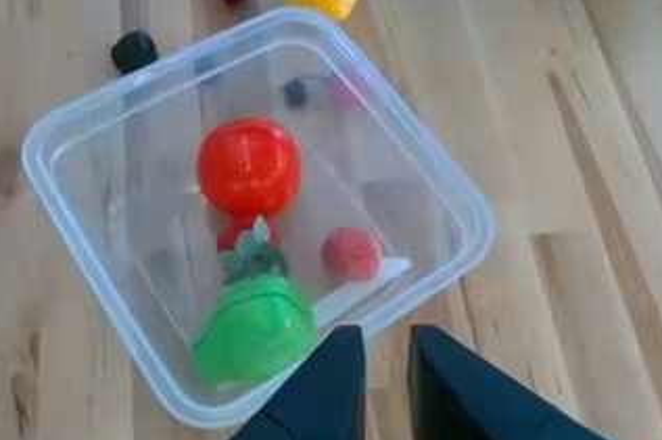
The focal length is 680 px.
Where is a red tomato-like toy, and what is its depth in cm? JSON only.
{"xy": [249, 151], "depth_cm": 34.0}
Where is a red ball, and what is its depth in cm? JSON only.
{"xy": [351, 249], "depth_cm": 37.0}
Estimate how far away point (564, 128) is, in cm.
42.2
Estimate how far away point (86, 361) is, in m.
0.33
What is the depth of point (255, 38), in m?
0.42
